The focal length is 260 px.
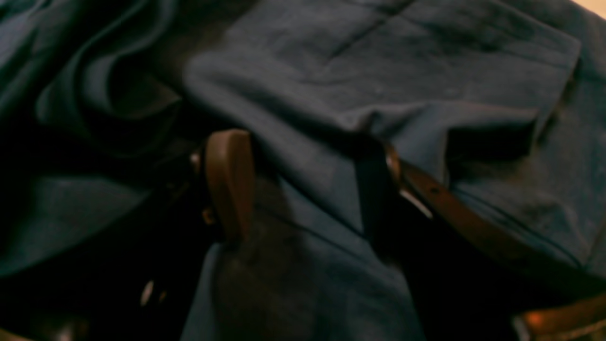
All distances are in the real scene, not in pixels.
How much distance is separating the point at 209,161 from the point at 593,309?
0.089m

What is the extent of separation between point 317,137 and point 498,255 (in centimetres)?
7.5

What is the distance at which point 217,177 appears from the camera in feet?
0.263

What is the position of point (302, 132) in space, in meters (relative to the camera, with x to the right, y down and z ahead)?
(-0.001, -0.017, 0.112)

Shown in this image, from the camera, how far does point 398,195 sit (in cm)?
7.9

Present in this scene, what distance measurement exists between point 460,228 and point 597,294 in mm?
24

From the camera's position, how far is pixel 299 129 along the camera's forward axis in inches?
4.40

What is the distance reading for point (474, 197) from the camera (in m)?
0.116

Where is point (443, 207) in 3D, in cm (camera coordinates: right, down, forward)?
(3.7, 1.0, 6.9)

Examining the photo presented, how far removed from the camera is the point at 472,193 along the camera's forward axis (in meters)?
0.116

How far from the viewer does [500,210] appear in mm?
113

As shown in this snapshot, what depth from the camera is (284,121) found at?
0.367ft

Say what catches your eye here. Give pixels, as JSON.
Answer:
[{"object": "t-shirt", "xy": [378, 61]}]

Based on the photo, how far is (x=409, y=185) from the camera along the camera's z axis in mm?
80

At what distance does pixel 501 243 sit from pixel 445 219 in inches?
0.47
